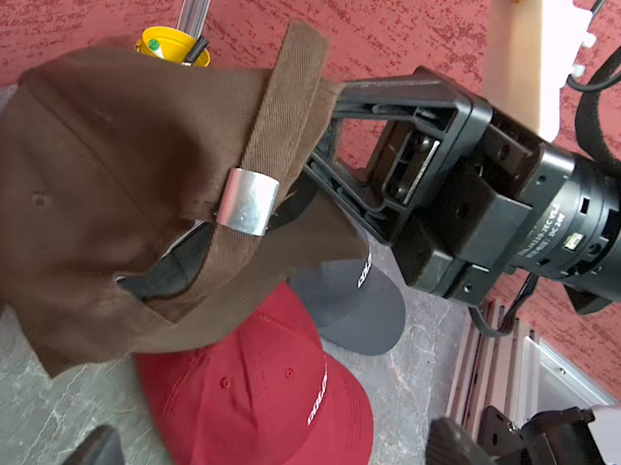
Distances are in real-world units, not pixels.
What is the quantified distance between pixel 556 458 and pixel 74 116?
0.481 meters

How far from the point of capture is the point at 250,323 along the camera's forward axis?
36.1 centimetres

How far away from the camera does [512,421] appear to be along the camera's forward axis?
620 millimetres

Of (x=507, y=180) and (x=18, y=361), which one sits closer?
(x=507, y=180)

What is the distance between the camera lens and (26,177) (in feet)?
0.528

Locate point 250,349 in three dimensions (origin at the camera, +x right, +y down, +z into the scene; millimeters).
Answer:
(-51, 88, 352)

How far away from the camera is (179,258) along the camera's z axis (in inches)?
6.36

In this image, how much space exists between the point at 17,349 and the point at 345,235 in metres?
0.343

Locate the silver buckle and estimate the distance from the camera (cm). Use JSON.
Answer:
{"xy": [249, 202], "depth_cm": 14.3}

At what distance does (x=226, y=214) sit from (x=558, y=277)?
163mm

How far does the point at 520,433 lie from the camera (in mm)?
467

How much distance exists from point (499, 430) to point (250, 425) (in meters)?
0.385

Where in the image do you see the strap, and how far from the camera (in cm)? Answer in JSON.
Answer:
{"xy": [294, 88], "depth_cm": 15.0}

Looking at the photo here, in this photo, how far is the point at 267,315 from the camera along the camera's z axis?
14.75 inches

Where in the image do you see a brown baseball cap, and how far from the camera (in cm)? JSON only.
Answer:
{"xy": [118, 193], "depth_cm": 15.9}

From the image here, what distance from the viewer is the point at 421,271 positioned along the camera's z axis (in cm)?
17.0

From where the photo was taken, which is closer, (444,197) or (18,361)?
(444,197)

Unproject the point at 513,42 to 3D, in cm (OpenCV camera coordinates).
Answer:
(7.7, -6.9, 16.7)

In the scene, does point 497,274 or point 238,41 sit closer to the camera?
point 497,274

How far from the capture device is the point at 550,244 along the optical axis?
19.5cm
